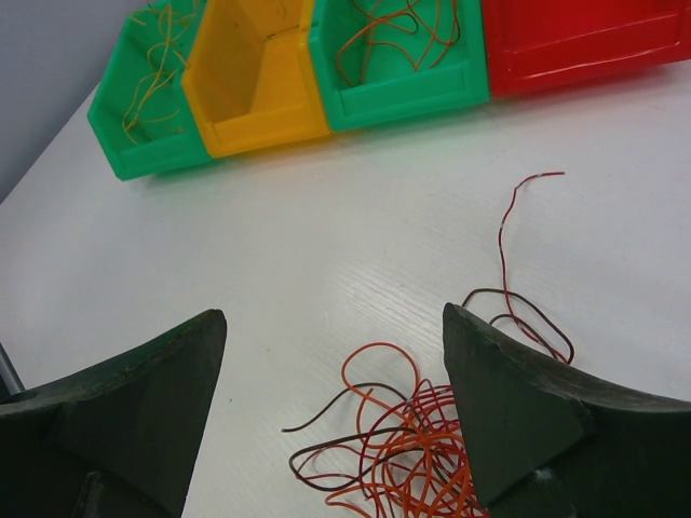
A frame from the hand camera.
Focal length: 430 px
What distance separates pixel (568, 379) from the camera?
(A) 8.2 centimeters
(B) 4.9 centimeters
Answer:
(A) 8.2 centimeters
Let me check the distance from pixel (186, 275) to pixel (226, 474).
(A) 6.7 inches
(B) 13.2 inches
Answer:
(A) 6.7 inches
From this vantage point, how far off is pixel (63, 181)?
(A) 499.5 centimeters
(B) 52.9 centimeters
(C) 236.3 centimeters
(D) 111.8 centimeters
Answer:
(B) 52.9 centimeters
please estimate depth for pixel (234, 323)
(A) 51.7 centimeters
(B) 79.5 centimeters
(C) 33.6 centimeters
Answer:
(C) 33.6 centimeters
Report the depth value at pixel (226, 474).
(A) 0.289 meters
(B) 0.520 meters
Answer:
(A) 0.289 meters
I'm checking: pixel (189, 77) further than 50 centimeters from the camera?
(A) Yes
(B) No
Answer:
(B) No
